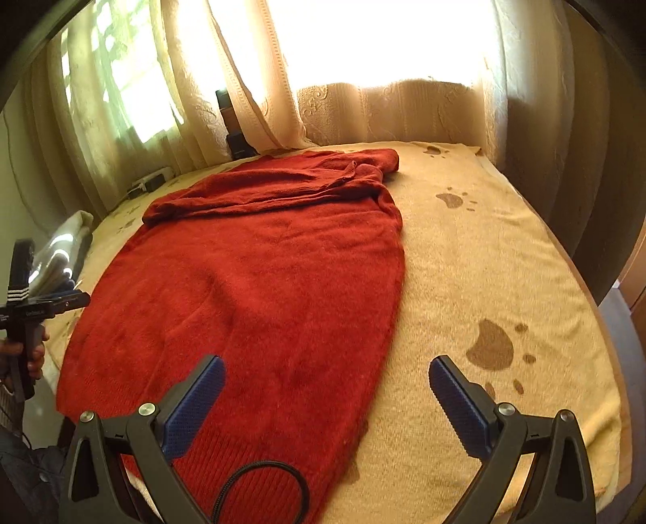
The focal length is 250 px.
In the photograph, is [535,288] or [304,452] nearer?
[304,452]

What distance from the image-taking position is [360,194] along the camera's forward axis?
11.66 inches

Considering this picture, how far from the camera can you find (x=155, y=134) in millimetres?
554

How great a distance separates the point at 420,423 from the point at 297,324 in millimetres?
109

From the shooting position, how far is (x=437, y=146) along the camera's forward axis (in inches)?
17.22

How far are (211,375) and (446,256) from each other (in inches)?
8.40

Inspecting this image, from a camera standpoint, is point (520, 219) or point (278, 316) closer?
point (278, 316)

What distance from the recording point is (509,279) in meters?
0.182

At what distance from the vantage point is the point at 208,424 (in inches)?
5.18

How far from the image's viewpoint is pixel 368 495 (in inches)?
3.85

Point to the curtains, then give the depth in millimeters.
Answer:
(343, 109), 485 millimeters

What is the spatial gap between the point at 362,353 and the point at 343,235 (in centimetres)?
13.1

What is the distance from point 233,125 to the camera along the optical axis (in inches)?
21.40

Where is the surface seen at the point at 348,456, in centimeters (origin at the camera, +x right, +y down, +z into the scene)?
(1.2, 9.8, 11.5)

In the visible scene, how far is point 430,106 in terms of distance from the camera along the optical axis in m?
0.429

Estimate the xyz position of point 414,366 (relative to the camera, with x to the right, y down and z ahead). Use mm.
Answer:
(57, 54, 150)

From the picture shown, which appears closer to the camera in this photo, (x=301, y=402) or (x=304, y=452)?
(x=304, y=452)

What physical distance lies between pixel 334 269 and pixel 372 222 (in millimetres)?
77
